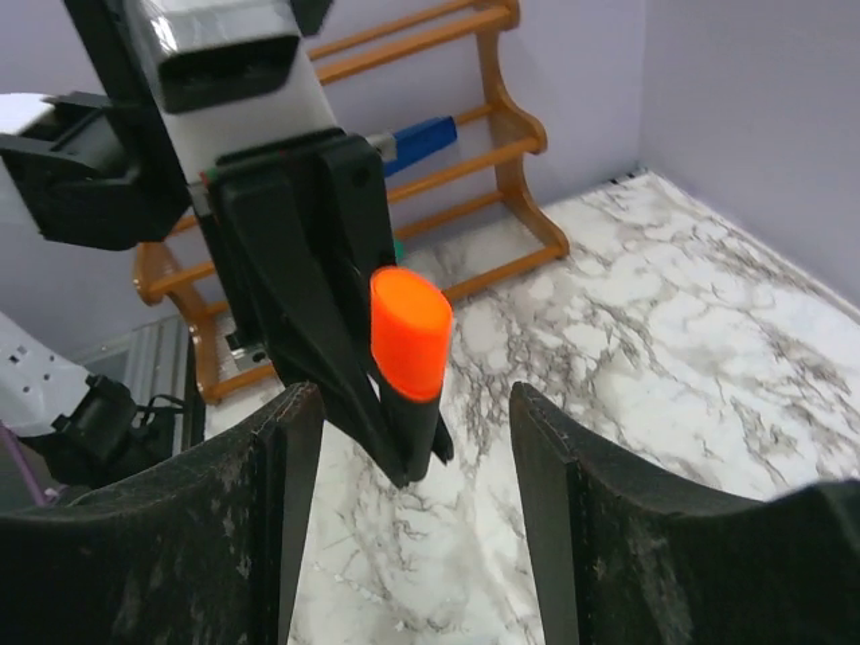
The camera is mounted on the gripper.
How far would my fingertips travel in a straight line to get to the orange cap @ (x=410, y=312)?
approx 2.6 cm

